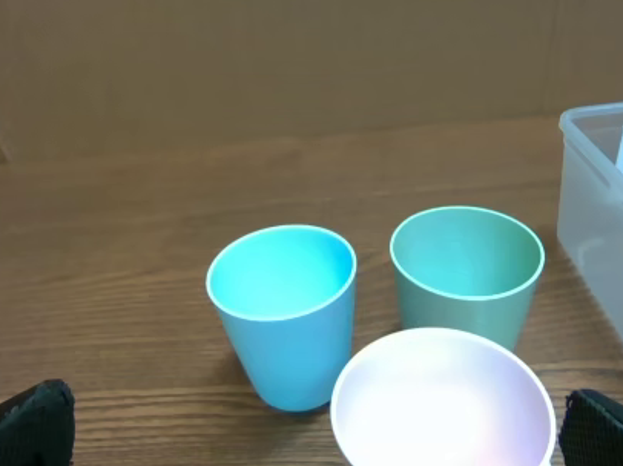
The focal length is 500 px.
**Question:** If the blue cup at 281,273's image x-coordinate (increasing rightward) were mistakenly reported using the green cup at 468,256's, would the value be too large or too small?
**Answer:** too large

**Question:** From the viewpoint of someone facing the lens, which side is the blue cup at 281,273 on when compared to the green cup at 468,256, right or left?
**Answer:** right

